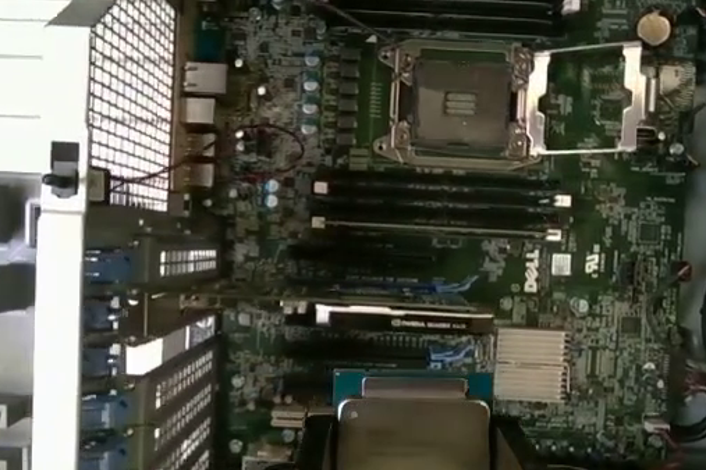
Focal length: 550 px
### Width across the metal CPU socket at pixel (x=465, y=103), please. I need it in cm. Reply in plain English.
Maybe 5.8 centimeters.

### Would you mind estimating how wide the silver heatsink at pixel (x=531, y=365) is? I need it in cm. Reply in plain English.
About 4.5 centimeters across.

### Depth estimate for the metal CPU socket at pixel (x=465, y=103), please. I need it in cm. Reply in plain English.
It's about 33.6 centimeters away.

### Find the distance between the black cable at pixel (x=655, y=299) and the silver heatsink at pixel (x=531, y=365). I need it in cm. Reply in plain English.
Around 8.9 centimeters.

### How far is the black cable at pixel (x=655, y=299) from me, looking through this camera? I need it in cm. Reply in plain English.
34.2 centimeters or so.

